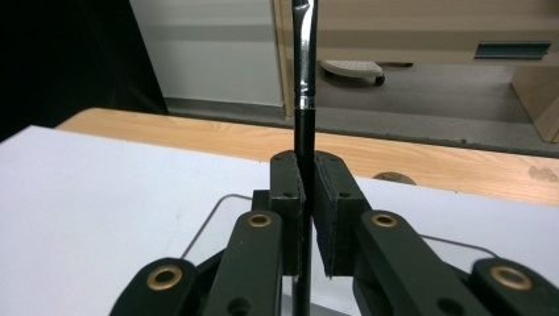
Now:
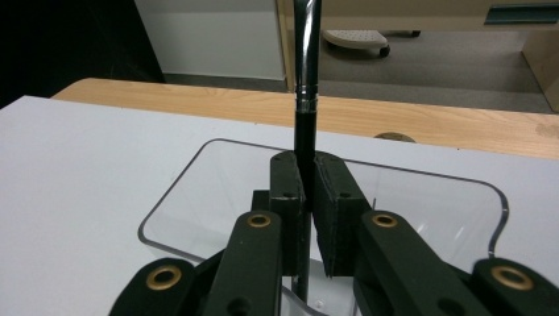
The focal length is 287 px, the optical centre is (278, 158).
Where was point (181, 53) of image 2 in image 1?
[182, 78]
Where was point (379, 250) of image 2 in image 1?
on the gripper
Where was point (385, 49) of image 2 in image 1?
[380, 78]
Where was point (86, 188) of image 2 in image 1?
[92, 225]
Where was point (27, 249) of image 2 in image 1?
[30, 290]
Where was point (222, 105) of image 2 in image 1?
[226, 140]
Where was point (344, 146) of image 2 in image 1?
hidden
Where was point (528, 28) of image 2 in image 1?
[514, 63]
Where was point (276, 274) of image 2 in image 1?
on the gripper
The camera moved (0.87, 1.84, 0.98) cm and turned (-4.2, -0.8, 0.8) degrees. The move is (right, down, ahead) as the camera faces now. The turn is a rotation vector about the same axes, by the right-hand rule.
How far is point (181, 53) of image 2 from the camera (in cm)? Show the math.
In image 1: (182, 78)
Lens distortion: small
Without the rotation = (182, 78) rotated by (4.2, 0.8, -0.8) degrees = (183, 57)
Shift in y = 57 - 53 = 4 px, too small to triangulate
Estimated depth ≈ 152.3 cm
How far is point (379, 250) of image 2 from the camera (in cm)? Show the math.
In image 1: it moves with the camera, so can't triangulate
Estimated depth ≈ 6.0 cm
